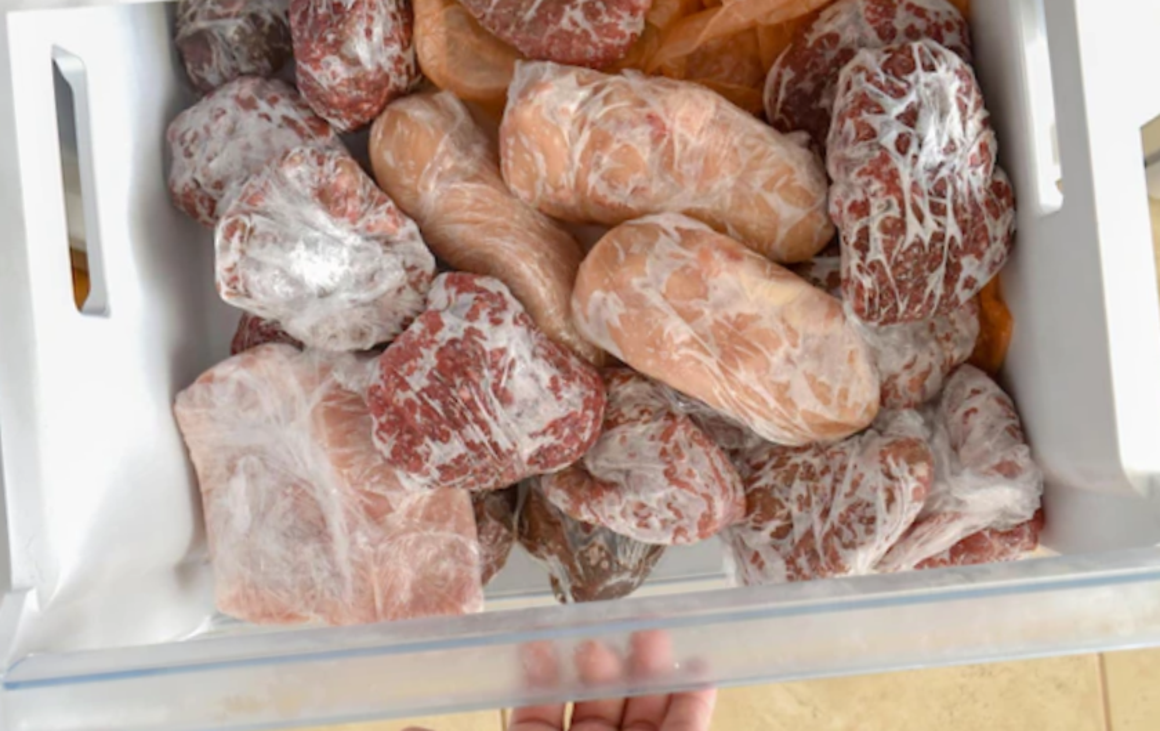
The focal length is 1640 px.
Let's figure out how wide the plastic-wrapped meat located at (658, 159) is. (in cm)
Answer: About 5.9 cm
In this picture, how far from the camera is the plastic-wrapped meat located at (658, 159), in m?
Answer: About 0.710 m
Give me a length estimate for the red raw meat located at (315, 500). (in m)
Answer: About 0.147 m
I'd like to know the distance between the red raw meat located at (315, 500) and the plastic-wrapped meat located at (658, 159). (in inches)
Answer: About 8.4 in
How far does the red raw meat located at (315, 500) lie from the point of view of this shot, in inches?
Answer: About 28.8 in
